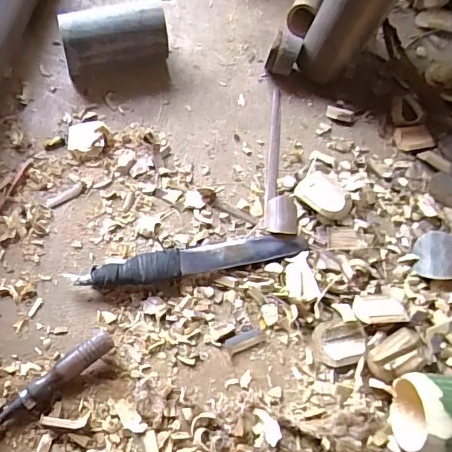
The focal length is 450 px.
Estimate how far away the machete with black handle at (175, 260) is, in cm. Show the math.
Edges: (74, 282), (304, 240)
Actual size ≈ 27.9 cm
Apparent size = √((304 - 74)² + (282 - 240)²) = 234 px
Depth = focal length × actual size / apparent size = 450 × 27.9 / 234 = 53.7 cm
